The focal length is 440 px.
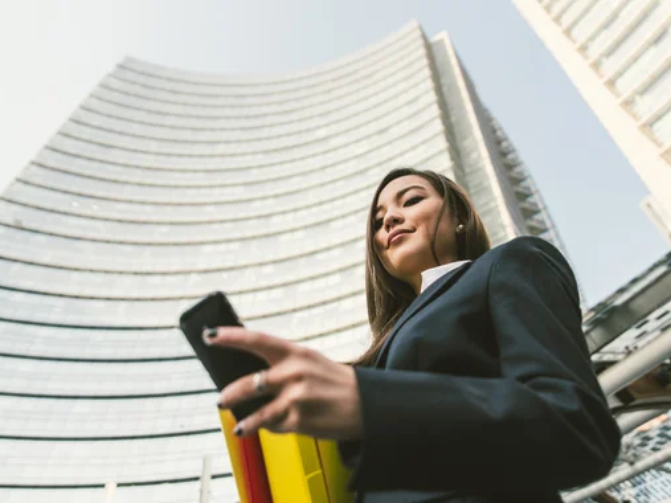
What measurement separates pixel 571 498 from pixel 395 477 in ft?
14.8

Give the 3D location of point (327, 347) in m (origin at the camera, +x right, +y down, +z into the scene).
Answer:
(-0.56, 6.75, 30.96)

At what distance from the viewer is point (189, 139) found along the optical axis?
158 ft

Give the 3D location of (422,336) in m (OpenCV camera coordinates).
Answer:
(0.19, 0.18, 0.95)

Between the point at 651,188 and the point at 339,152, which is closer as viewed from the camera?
the point at 651,188

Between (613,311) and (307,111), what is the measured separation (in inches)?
1982

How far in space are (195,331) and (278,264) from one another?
37547 mm

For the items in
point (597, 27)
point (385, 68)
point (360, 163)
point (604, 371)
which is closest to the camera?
point (604, 371)

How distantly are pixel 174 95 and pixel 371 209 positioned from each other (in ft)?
191

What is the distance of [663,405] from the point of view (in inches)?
174

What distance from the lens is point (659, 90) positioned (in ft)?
81.5

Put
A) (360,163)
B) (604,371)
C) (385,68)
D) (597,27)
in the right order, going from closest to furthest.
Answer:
1. (604,371)
2. (597,27)
3. (360,163)
4. (385,68)

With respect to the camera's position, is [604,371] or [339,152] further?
[339,152]

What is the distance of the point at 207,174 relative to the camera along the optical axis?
44754 mm

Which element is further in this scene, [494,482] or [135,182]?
[135,182]

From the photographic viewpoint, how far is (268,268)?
37814 mm

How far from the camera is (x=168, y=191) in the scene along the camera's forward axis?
4245 cm

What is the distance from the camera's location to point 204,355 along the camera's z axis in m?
0.66

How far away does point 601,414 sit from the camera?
70 cm

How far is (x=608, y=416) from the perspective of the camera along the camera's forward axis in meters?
0.72

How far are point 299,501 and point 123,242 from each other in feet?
134

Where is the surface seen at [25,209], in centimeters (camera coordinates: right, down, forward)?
(-2631, -355, 3691)

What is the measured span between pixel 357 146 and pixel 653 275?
137ft
